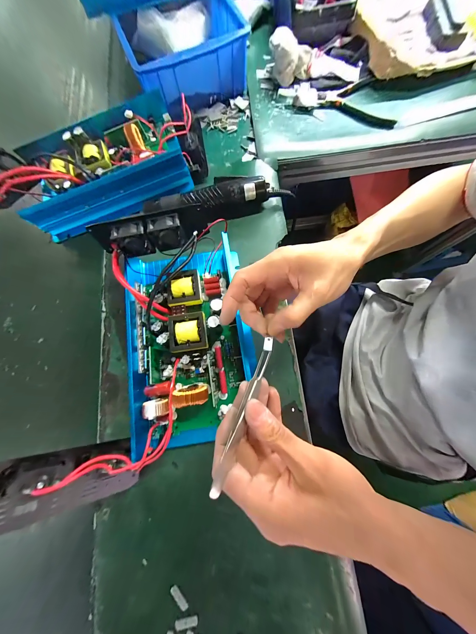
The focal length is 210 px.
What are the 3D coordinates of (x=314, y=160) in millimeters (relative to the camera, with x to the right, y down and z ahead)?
(138, -281, 373)

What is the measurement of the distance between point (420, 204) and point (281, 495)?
13.03 inches

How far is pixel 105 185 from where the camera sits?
31.2cm

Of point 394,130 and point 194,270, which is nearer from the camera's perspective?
point 194,270

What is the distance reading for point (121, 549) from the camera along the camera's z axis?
0.798 ft

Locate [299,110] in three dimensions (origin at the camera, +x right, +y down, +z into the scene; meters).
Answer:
(0.115, -0.385, 0.387)

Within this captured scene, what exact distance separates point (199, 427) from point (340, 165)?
0.508 m

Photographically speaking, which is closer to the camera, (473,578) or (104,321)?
(473,578)

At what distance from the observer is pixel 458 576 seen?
0.155m

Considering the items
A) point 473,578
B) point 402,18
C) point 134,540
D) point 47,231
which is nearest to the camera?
point 473,578

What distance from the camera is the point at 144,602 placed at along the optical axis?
0.235 meters

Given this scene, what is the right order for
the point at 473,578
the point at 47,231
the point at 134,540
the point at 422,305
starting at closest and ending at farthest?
the point at 473,578, the point at 134,540, the point at 422,305, the point at 47,231

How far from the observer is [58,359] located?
0.317 meters

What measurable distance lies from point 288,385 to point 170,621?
0.290 m

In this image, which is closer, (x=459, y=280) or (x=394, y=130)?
(x=459, y=280)

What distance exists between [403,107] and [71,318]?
68.5cm

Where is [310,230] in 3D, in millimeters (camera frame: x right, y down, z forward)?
(361, -429, 1027)

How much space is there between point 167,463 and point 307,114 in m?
0.620

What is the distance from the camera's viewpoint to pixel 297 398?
0.936 feet

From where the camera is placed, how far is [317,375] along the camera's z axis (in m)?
0.397

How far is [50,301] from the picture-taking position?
33.5 centimetres

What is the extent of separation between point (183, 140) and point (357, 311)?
427mm

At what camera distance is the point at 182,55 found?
0.315 meters
